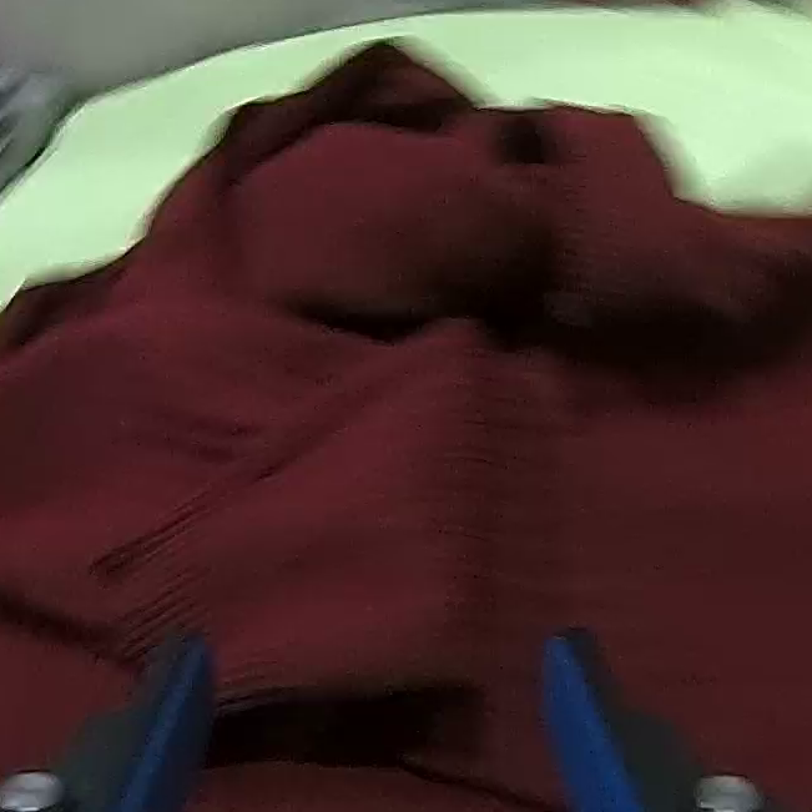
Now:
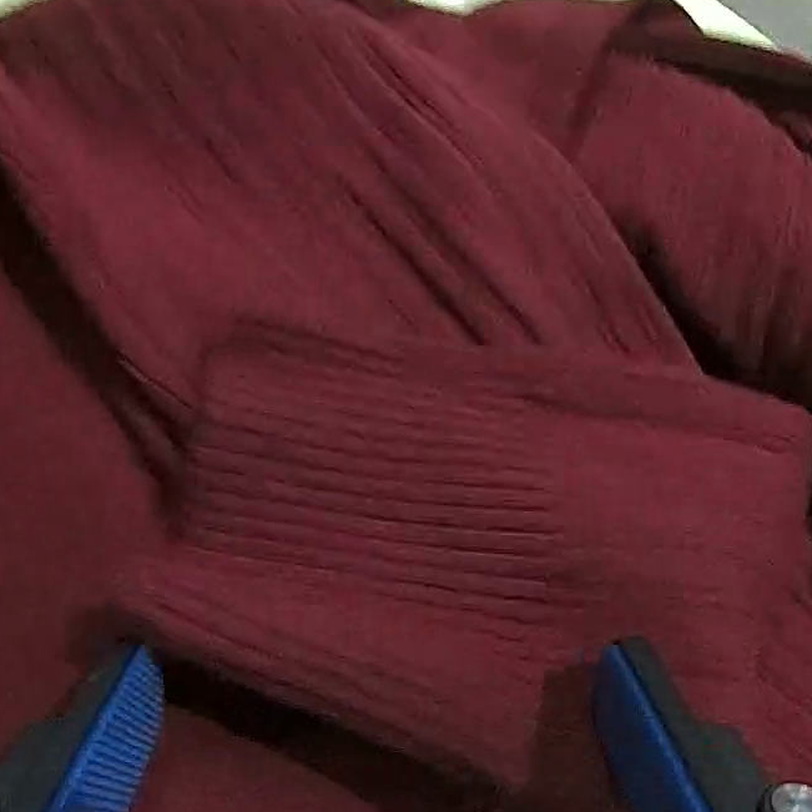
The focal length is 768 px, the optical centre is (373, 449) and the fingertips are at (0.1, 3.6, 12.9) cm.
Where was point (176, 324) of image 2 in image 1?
[85, 583]
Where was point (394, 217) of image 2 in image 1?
[159, 431]
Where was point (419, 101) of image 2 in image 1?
[134, 350]
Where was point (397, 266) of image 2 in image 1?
[174, 456]
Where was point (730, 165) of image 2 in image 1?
[336, 190]
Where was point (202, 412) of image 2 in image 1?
[114, 622]
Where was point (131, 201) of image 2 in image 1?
[34, 536]
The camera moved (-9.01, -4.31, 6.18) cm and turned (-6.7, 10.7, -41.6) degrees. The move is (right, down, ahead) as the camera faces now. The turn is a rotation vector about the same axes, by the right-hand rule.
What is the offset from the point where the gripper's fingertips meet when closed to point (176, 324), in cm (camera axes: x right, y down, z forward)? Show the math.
In image 1: (85, 583)
Lens distortion: too large to triangulate
Depth ≈ 15.7 cm
Right of the camera ≈ -4.2 cm
Down from the camera ≈ -2.6 cm
From the fingertips = (right, down, depth) - fingertips = (-4.2, -2.6, 15.7) - (0.1, 3.6, 12.9) = (-4.3, -6.2, 2.8) cm
Between the fingers? no
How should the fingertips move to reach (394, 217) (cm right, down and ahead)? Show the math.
In image 1: (159, 431)
Lens distortion: small
With the camera's turn undone = (159, 431) rotated by (6.7, -10.7, 41.6) degrees = (107, 140)
Shift in x = 107 - 394 = -287 px
Pixels from centre = 107 - 373 = -266 px
Depth = (focal length × move right - pixels from centre × move ahead) / shift = (768 × (-9.01) - (-266) × 6.18) / (-287) = (-6919.68 - (-1643.88)) / (-287) = -5275.8 / (-287) = 18.4 cm
Right of the camera = (x - centre x) × depth / focal length = (394 - 373) × 18.4 / 768 = 0.5 cm
Down from the camera = (y - centre y) × depth / focal length = (217 - 449) × 18.4 / 768 = -5.6 cm
From the fingertips = (right, down, depth) - fingertips = (0.5, -5.6, 18.4) - (0.1, 3.6, 12.9) = (0.4, -9.2, 5.5) cm
Between the fingers? no
